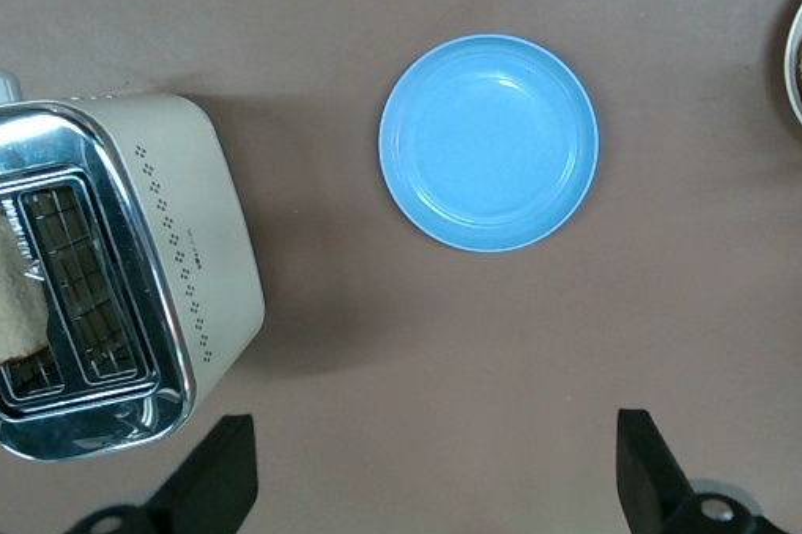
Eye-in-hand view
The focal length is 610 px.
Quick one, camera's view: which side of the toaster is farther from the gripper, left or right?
Left.
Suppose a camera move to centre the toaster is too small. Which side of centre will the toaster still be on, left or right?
Left.
